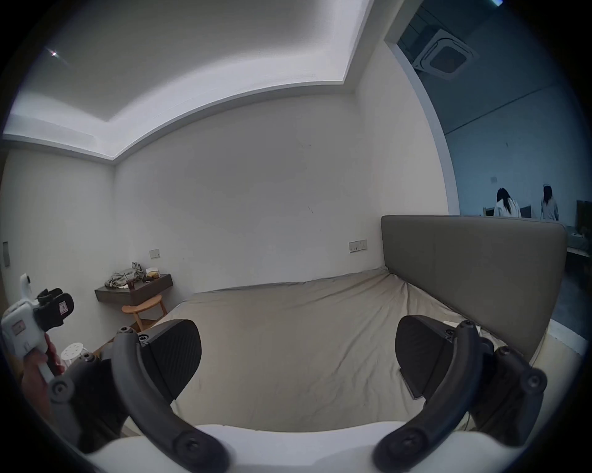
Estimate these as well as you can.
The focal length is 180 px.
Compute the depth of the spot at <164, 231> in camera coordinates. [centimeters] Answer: Around 158.0 centimeters
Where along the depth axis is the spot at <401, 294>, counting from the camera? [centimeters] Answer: Around 98.1 centimeters
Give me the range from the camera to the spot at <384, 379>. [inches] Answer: Around 17.0 inches
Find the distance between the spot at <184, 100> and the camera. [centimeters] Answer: Around 134.0 centimeters
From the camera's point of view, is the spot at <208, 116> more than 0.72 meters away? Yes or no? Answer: Yes
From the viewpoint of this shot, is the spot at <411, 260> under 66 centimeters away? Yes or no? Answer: No
